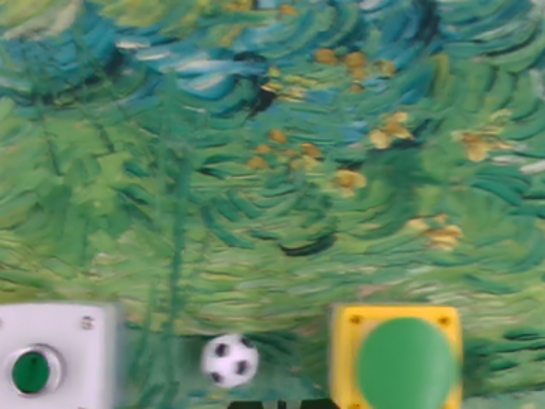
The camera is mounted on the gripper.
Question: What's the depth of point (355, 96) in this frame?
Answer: around 48.5 centimeters

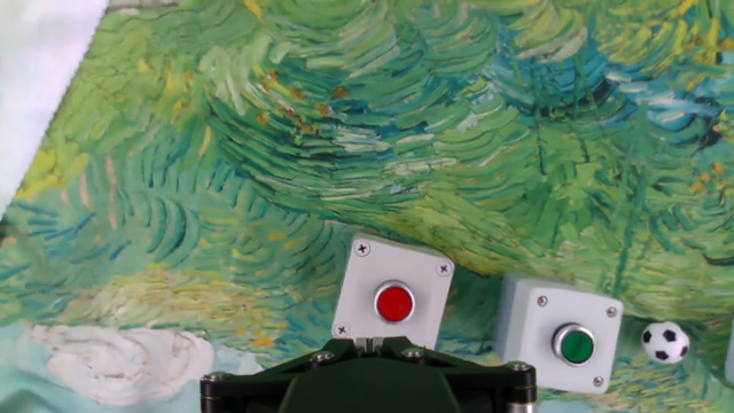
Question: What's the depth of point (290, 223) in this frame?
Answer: around 43.9 centimeters

